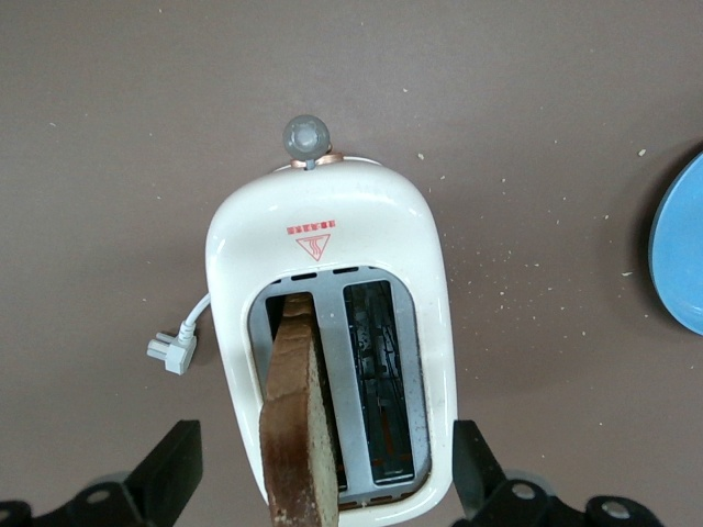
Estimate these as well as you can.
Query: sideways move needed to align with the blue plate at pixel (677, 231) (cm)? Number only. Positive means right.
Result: 30.1
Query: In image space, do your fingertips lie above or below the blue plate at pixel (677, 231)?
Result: below
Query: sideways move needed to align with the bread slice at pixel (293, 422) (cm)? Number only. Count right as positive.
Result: -1.5
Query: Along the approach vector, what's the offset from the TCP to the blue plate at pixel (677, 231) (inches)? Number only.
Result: 8.9
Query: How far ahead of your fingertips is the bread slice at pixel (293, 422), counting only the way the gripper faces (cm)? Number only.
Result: 1.1
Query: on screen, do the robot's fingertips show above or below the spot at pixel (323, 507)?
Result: above
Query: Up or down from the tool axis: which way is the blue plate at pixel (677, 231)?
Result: up
